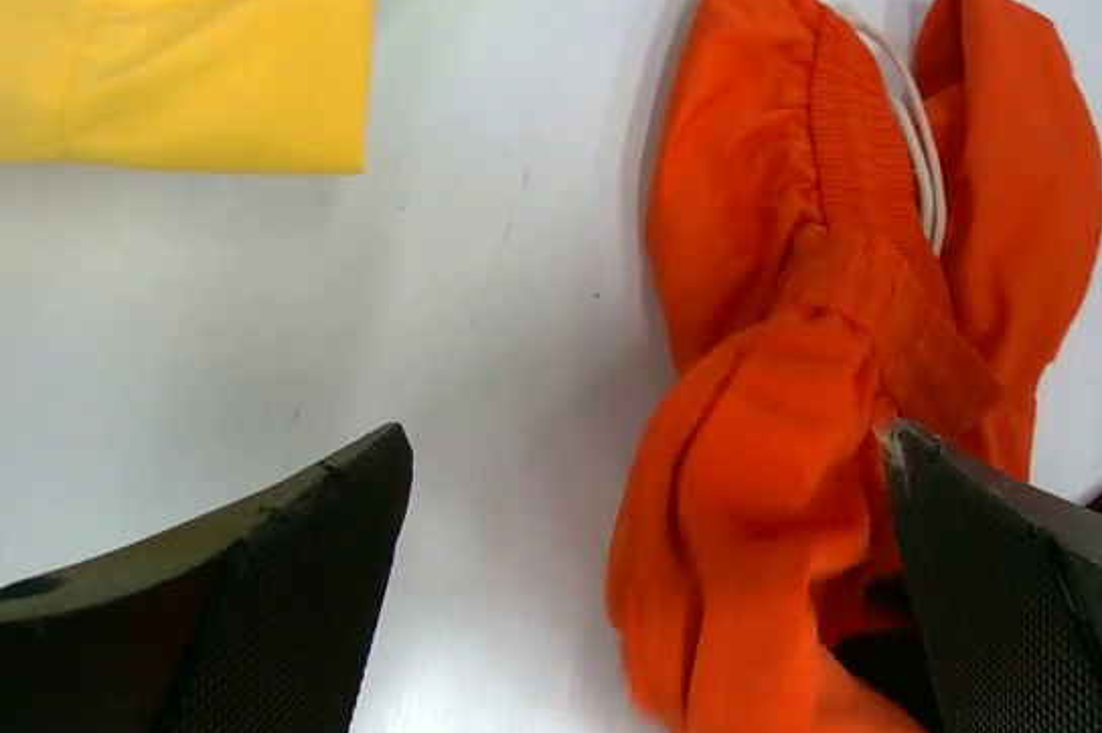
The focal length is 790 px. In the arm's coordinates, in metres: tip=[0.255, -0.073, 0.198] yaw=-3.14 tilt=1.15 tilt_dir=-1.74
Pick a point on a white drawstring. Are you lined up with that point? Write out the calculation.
White drawstring: pixel (912, 114)
Where the gripper would land, going straight down: (482, 492)
Offset right in the image ≈ 0.214 m
Offset up in the image ≈ 0.202 m
Image right, in the arm's axes = (cos(yaw), sin(yaw)) = (cos(-3.14), sin(-3.14)) = (-1.000, -0.002)
Image up, in the arm's axes = (-sin(yaw), cos(yaw)) = (0.002, -1.000)
Move = offset right × image right + offset up × image up = 0.214 × (-1.000, -0.002) + 0.202 × (0.002, -1.000) = (-0.214, -0.202) m
Goal = tip + move = (0.255, -0.073) + (-0.214, -0.202) = (0.041, -0.275) m
Distance to move = √((-0.214)² + (-0.202)²) = 0.294 m
Lined up (within 0.02 m)? 0.294 ≥ 0.02, so no
